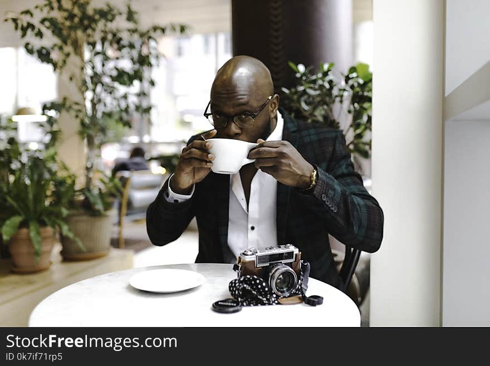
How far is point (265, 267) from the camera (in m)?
1.003
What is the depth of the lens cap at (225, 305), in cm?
94.3
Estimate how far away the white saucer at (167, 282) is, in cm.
111.3
